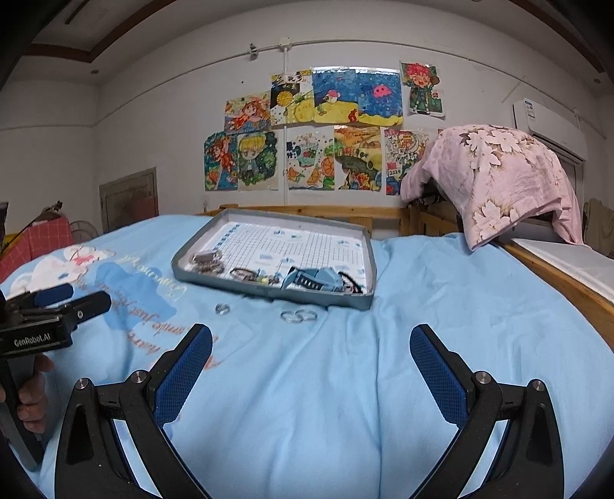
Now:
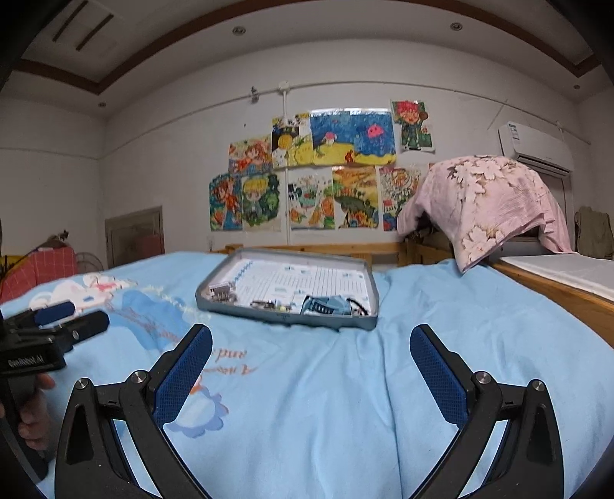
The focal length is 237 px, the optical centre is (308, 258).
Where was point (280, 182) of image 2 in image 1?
[278, 140]
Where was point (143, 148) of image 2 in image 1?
[137, 110]
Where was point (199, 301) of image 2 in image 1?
[176, 271]
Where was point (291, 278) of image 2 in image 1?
[280, 243]
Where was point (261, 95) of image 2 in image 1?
[260, 51]
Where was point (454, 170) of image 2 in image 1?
[467, 137]
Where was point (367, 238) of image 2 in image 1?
[368, 202]
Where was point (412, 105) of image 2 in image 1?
[423, 68]
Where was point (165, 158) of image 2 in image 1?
[159, 119]
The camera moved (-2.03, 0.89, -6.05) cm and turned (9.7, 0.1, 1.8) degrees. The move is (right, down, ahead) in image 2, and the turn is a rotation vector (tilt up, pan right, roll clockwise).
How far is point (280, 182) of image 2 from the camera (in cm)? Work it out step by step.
Same point in image 1: (278, 140)
Lens distortion: too large to triangulate
Depth by eye ≈ 135.1 cm
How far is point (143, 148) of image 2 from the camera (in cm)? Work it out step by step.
Same point in image 1: (137, 110)
Lens distortion: too large to triangulate
Depth by eye ≈ 149.4 cm
